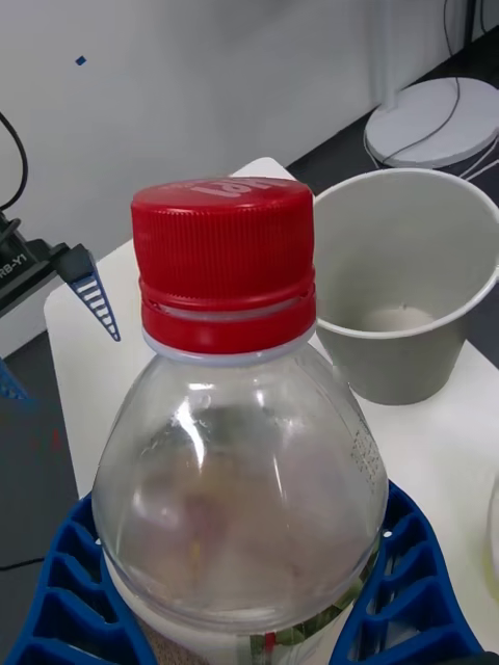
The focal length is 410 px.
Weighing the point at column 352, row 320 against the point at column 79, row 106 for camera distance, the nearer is the point at column 352, row 320.
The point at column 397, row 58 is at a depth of 192 centimetres.
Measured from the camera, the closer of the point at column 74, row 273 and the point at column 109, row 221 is the point at column 74, row 273.
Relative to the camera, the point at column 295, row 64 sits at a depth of 171 centimetres.
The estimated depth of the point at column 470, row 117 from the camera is 172 centimetres.
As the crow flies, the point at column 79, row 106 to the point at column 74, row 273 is 133 centimetres.
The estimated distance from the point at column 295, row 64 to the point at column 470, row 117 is 78 centimetres.
